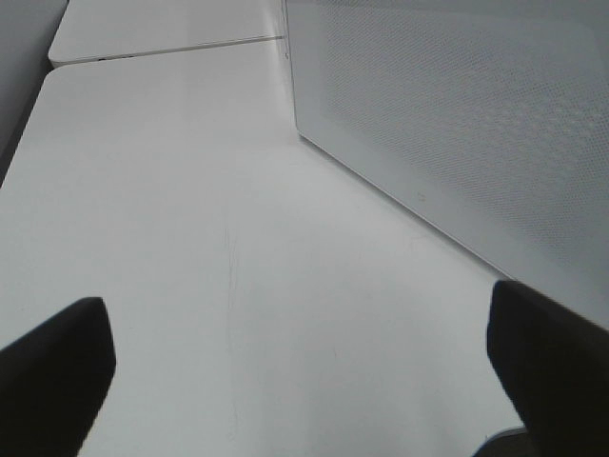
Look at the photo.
- What's the camera depth reading for the spot at pixel <550, 140>, in cm?
- About 29.6 cm
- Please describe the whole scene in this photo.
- The view looks at a large, plain white surface, with a grey panel covered in fine dots angled across the upper right. Dark, rounded shapes show at the lower left and right edges, probably the gripper's fingers. Nothing loose is resting on the white surface.
- Is the point at <458, 124> in excess of 16 cm from the lens? Write 1 for yes and 0 for no.
- 1
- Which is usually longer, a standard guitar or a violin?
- A standard guitar is usually longer than a violin.
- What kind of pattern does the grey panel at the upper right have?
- It has a fine, regular pattern of tiny dots, like a mesh.
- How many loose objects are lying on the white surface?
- None.
